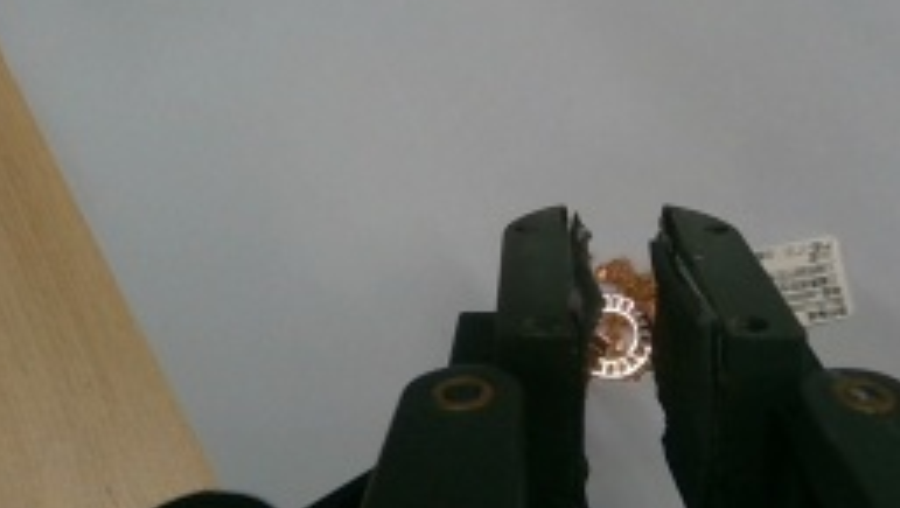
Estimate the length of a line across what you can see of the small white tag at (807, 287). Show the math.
Real size ≈ 1.5 cm
Opposite edges: (797, 244), (816, 322)
Apparent size = √((816 − 797)² + (322 − 244)²) = 80 px
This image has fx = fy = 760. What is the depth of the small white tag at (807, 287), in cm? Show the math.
Depth = focal length × real size ÷ apparent size = 760 × 1.5 ÷ 80 = 14.2 cm
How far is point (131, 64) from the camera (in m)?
0.17
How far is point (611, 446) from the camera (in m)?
0.13
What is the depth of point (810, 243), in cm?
14.0
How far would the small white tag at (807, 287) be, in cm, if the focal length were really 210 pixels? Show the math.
Depth = focal length × real size ÷ apparent size = 210 × 1.5 ÷ 80 = 3.9 cm
